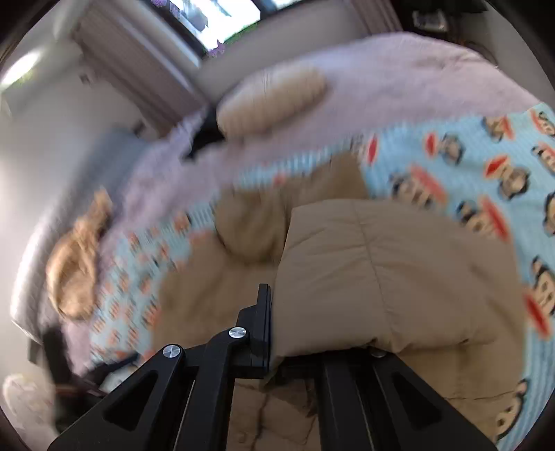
Tell me the distance between the camera and the spot at (155, 148).
1227 mm
Tell me the distance between the camera and the spot at (322, 174).
262 mm
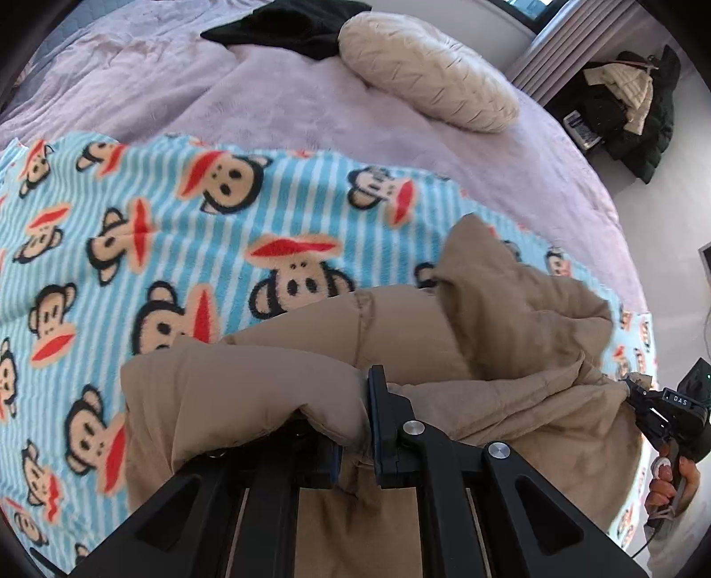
Tell me the distance between the camera and the spot at (530, 137).
477 mm
Tell me the distance between the camera and the spot at (380, 133).
290 mm
